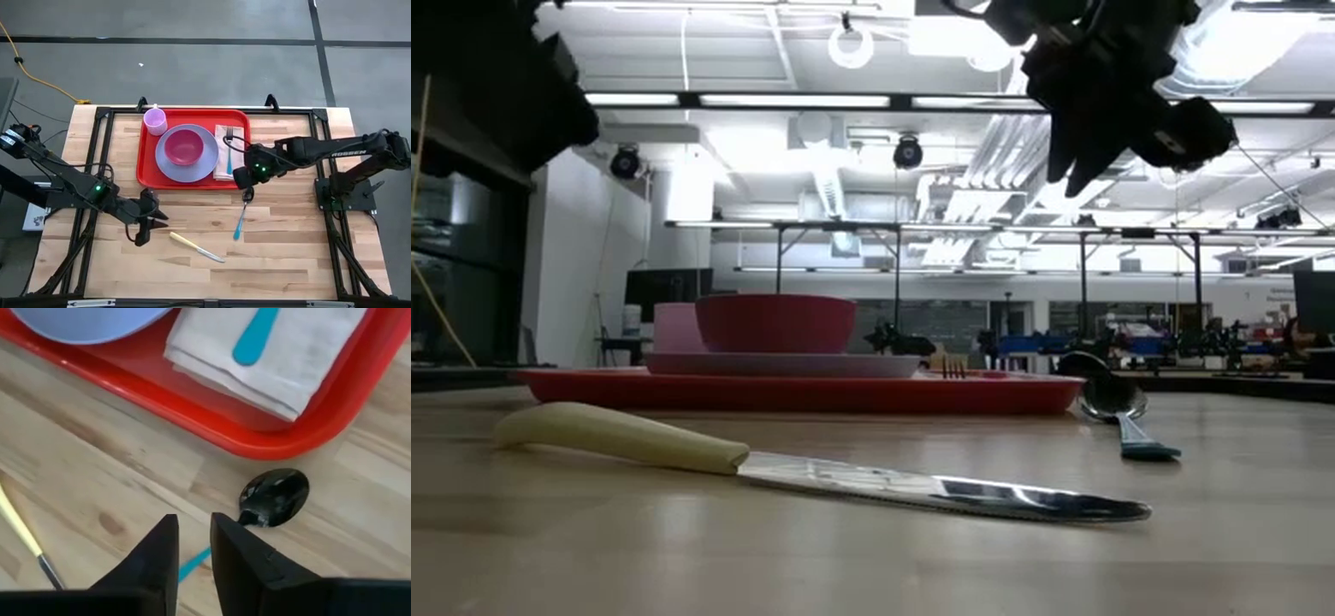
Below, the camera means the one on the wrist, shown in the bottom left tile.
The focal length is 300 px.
### Along the approach vector, what's the offset from the TCP to the teal-handled fork at x=257, y=330?
A. 31 centimeters
B. 15 centimeters
C. 7 centimeters
B.

### In the image from the wrist camera, what shift lines the gripper up on the teal-handled fork at x=257, y=330?
A. right: 6 centimeters / up: 8 centimeters
B. left: 6 centimeters / up: 8 centimeters
C. left: 6 centimeters / down: 8 centimeters
D. right: 6 centimeters / down: 8 centimeters
A.

